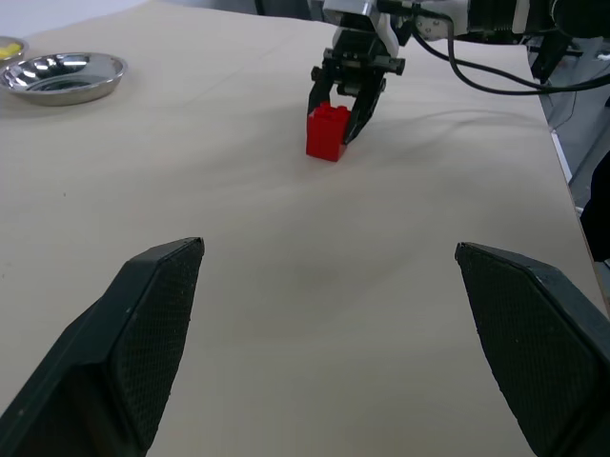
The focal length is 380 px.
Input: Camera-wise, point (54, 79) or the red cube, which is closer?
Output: That would be the red cube.
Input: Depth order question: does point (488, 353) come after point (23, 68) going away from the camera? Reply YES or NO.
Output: NO.
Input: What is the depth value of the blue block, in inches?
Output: I can't tell, because I don't see any blue block.
